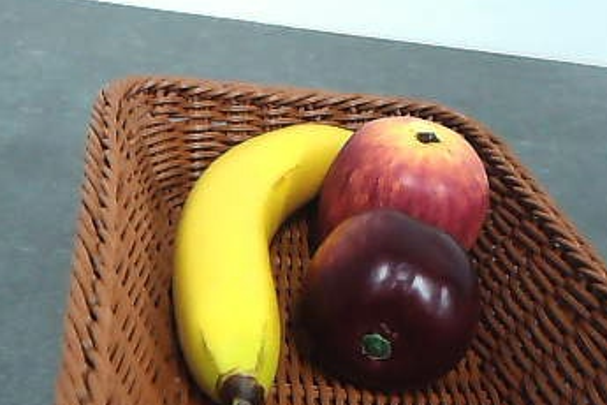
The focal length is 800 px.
Which one, the banana or the dark purple fruit located at (x=391, y=291), is not the leftmost of the two?
Answer: The dark purple fruit.
If this photo were printed on clear film and viewed from the back, would the banana be on the left or right of the red-orange apple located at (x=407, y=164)?
Answer: Right.
Would the red-orange apple sit on the right once the photo is rotated through 180 degrees?
Answer: No.
